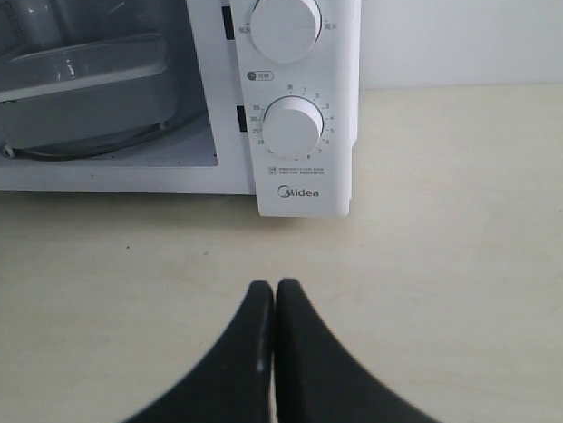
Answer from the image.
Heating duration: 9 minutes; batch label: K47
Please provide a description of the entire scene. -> A white appliance with a dark interior on its left and a control panel bearing two round dials occupies the upper part of the view. It rests on a pale, largely empty surface. Dark gripper fingers extend upward from the bottom edge of the photo.
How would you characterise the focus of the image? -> The image is slightly soft, although the larger shapes remain clear.
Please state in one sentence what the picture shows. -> The picture shows the lower part of a white Midea microwave oven with two round dials, standing on a pale surface, with dark gripper fingers in the foreground.
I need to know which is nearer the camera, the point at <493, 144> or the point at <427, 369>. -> the point at <427, 369>
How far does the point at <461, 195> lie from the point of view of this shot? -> 43.0 cm
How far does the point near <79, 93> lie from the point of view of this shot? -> 40.0 cm
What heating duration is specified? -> The specified heating duration is 9 minutes.
